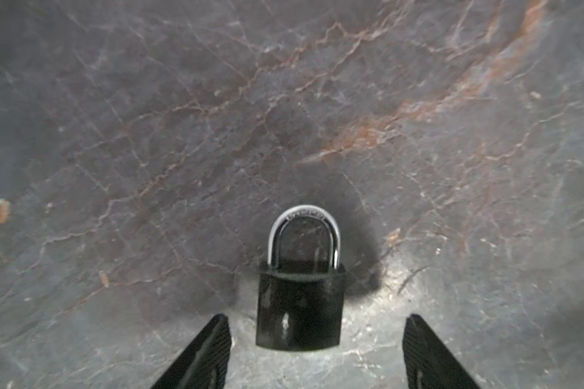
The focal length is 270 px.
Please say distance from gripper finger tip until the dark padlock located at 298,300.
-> 1.2 cm.
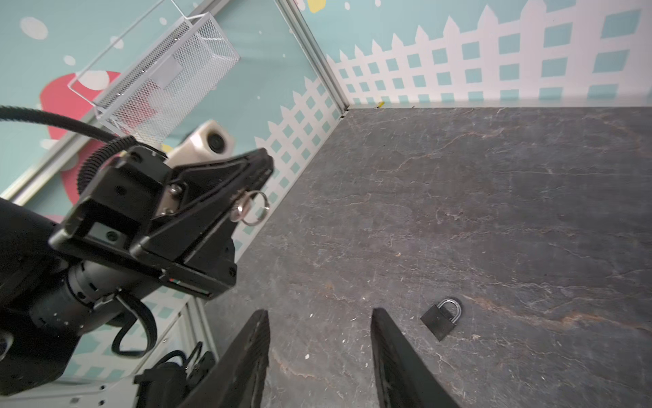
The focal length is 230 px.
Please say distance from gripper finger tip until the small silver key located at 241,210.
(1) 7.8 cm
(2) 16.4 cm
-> (1) 7.8 cm
